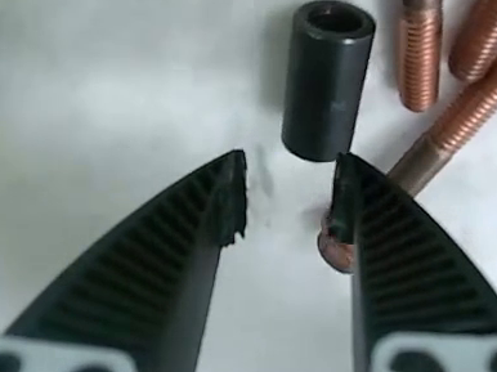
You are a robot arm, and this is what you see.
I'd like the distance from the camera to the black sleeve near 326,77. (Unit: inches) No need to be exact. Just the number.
5
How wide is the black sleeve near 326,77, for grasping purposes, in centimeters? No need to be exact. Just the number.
2
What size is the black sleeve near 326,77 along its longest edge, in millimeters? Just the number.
41
